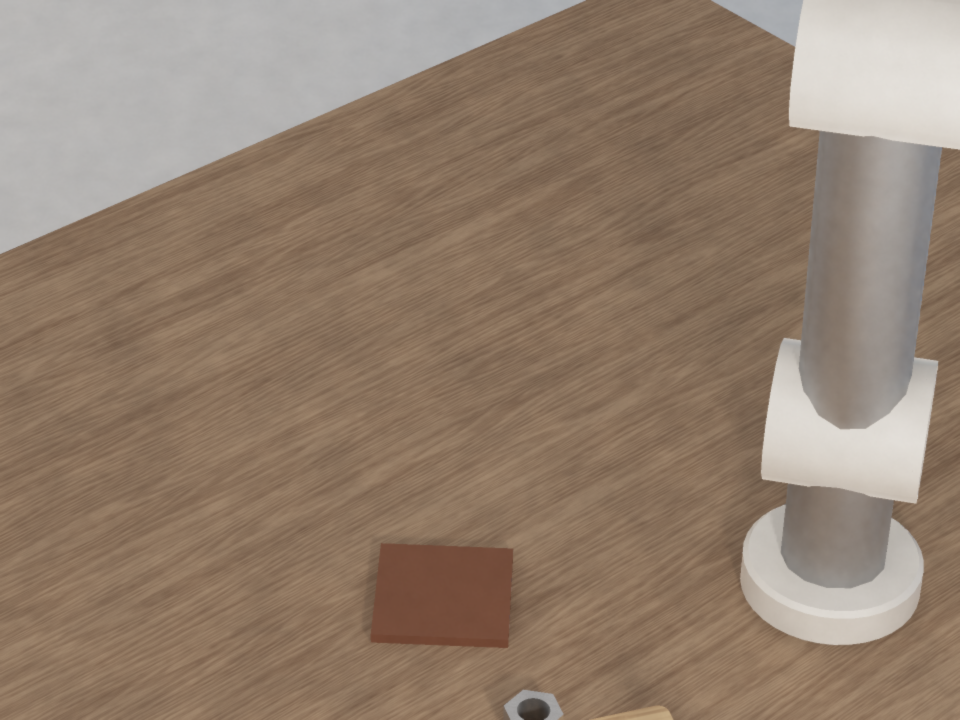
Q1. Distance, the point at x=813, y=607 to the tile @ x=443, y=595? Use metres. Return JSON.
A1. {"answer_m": 0.28}

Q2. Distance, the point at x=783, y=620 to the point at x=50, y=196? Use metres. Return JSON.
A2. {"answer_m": 2.12}

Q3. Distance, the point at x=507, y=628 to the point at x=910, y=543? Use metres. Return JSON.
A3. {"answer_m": 0.32}

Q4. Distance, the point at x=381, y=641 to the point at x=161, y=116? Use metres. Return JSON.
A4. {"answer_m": 2.19}

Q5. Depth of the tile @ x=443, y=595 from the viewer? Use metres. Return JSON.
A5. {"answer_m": 2.10}

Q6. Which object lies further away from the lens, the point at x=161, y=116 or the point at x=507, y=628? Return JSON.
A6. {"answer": "point at x=161, y=116"}

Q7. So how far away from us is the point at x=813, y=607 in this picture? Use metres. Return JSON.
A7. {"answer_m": 2.05}

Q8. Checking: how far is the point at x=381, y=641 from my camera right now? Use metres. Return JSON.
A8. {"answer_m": 2.07}

